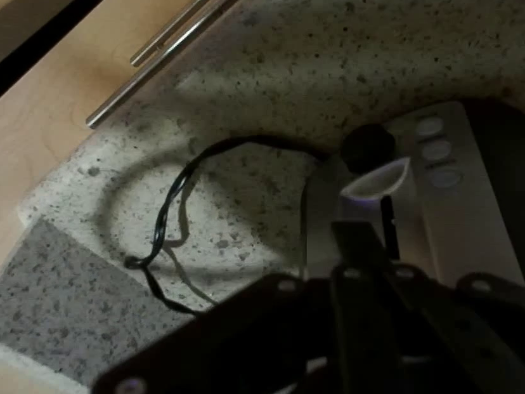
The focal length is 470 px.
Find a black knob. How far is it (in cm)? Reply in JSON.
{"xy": [367, 146], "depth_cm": 24.4}
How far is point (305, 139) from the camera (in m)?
0.297
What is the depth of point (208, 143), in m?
0.307
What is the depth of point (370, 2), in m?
0.240
